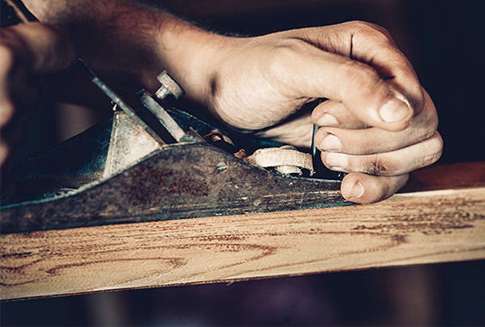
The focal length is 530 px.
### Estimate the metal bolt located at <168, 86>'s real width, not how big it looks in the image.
approx. 1.4cm

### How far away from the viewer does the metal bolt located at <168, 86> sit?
approx. 24.6cm

